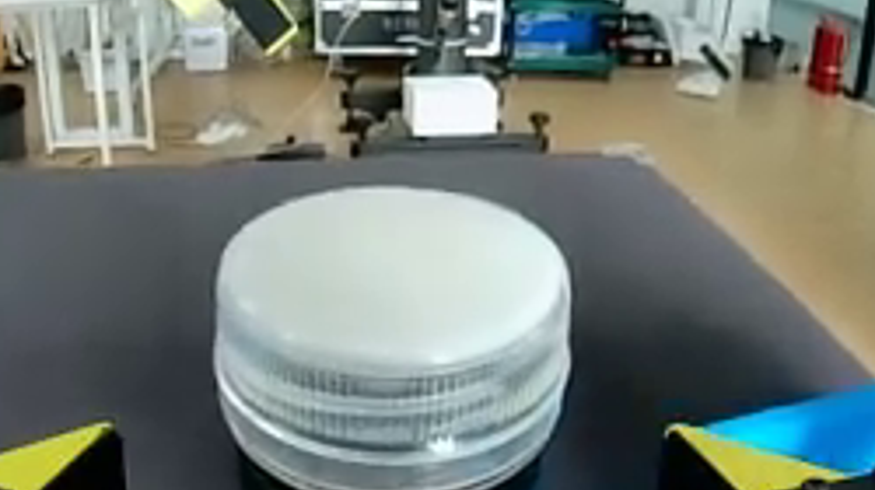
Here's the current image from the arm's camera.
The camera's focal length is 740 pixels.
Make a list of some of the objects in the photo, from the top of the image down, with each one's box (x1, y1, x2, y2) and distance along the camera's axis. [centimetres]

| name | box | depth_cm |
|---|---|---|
| red fire extinguisher | [805, 14, 847, 94] | 392.1 |
| white storage bin | [182, 21, 231, 74] | 390.7 |

